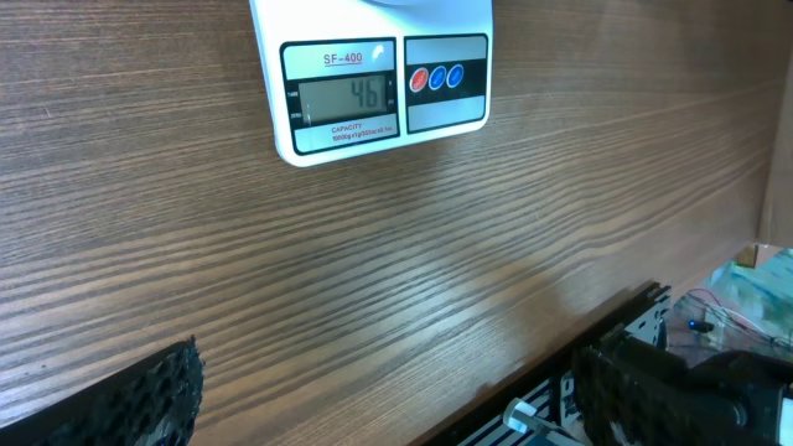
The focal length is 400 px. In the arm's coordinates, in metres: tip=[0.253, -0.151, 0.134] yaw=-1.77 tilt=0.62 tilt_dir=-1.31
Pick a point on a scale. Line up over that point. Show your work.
Scale: pixel (378, 66)
Going straight down, the gripper lands at: (248, 239)
Gap right in the image ≈ 0.070 m
Gap up in the image ≈ 0.094 m
Image right, in the arm's axes = (cos(yaw), sin(yaw)) = (cos(-1.77), sin(-1.77)) = (-0.198, -0.980)
Image up, in the arm's axes = (-sin(yaw), cos(yaw)) = (0.980, -0.198)
Move = gap right * image right + gap up * image up = 0.070 * (-0.198, -0.980) + 0.094 * (0.980, -0.198) = (0.078, -0.087) m
Goal = tip + move = (0.253, -0.151) + (0.078, -0.087) = (0.331, -0.238) m
Distance to move = sqrt(0.078^2 + (-0.087)^2) = 0.117 m
Already lined up (within 0.02 m)? 0.117 >= 0.02, so no
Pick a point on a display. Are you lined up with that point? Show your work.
Display: pixel (337, 99)
Going straight down, the gripper lands at: (248, 239)
Gap right in the image ≈ 0.046 m
Gap up in the image ≈ 0.075 m
Image right, in the arm's axes = (cos(yaw), sin(yaw)) = (cos(-1.77), sin(-1.77)) = (-0.198, -0.980)
Image up, in the arm's axes = (-sin(yaw), cos(yaw)) = (0.980, -0.198)
Move = gap right * image right + gap up * image up = 0.046 * (-0.198, -0.980) + 0.075 * (0.980, -0.198) = (0.064, -0.060) m
Goal = tip + move = (0.253, -0.151) + (0.064, -0.060) = (0.317, -0.211) m
Distance to move = sqrt(0.064^2 + (-0.060)^2) = 0.088 m
Lined up (within 0.02 m)? 0.088 >= 0.02, so no
